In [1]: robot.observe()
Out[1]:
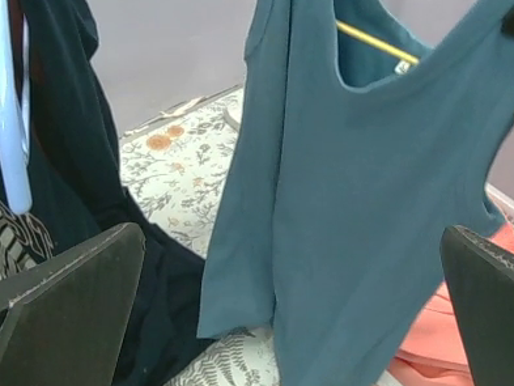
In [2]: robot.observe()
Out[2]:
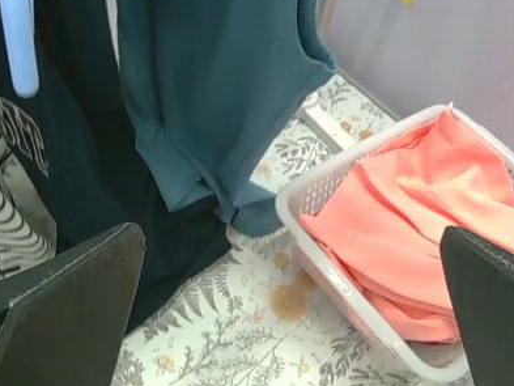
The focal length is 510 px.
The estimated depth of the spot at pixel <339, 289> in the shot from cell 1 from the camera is 47.2 centimetres.
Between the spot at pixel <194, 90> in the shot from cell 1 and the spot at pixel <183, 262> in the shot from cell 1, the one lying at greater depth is the spot at pixel <194, 90> in the shot from cell 1.
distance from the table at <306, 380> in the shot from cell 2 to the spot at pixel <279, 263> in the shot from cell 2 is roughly 14.3 centimetres
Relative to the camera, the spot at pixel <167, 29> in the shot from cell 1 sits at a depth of 85.4 centimetres.
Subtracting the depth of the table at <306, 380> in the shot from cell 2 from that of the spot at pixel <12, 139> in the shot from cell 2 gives -14.1 centimetres.
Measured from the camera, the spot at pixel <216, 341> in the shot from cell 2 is 56.8 centimetres away.
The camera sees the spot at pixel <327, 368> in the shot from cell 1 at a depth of 49.9 centimetres.
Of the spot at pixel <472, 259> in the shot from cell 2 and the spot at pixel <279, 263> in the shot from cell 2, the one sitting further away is the spot at pixel <279, 263> in the shot from cell 2.
